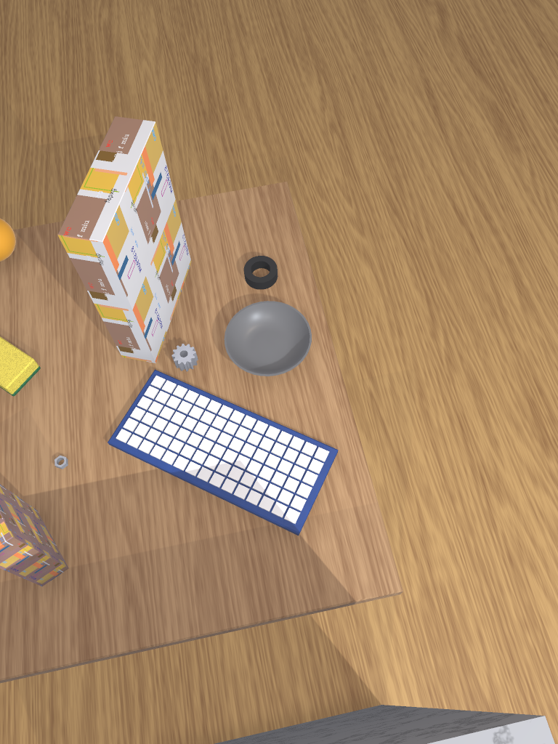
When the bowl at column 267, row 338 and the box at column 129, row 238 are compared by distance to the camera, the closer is the box.
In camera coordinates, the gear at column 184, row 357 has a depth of 94 cm.
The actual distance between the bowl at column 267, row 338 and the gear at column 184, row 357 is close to 13 cm.
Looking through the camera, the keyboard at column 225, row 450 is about 88 cm away.
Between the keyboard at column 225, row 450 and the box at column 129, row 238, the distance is 31 cm.
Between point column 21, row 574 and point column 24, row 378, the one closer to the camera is point column 21, row 574.
